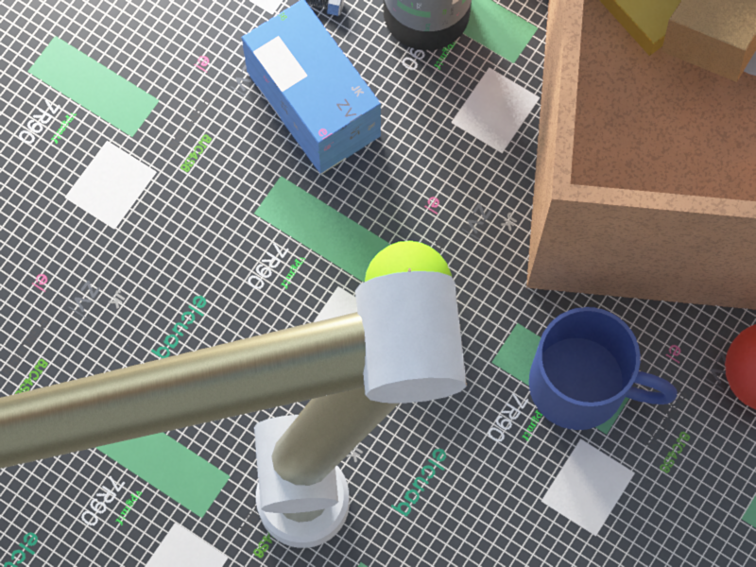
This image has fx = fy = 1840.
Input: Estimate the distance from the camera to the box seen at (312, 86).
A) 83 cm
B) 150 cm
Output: B
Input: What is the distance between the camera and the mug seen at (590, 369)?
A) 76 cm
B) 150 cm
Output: B
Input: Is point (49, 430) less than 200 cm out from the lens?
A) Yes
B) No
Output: A
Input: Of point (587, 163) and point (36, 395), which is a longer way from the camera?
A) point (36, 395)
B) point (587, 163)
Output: B
